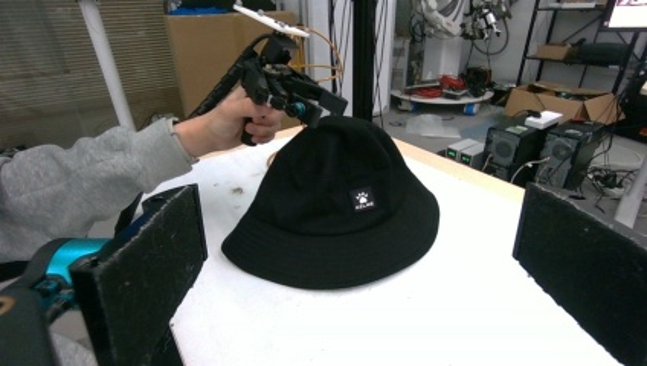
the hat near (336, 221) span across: 219 mm
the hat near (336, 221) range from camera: 423 mm
